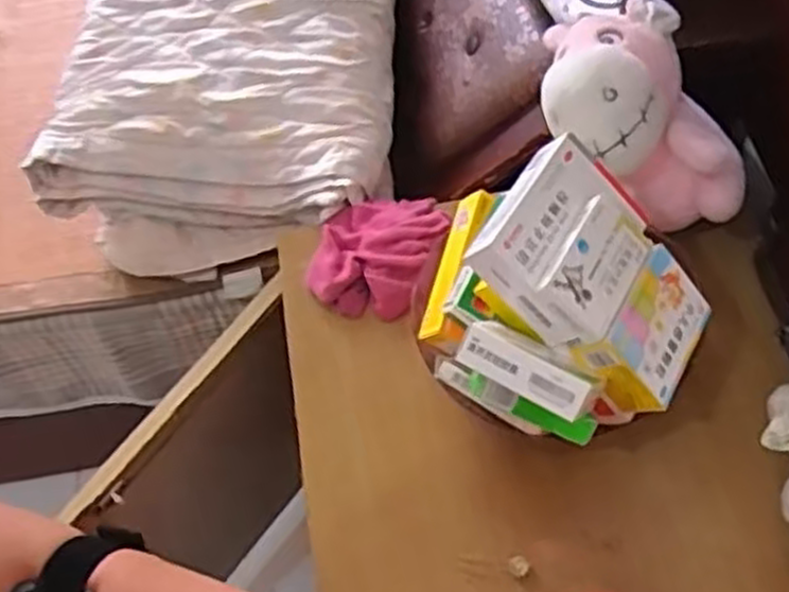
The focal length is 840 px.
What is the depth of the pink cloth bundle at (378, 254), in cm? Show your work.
Opposite edges: (309, 262), (436, 262)
Physical size ≈ 13.2 cm
Size in pixels = 436 - 309 = 127 px
Depth = focal length · physical size / size in pixels = 840 · 13.2 / 127 = 87.3 cm
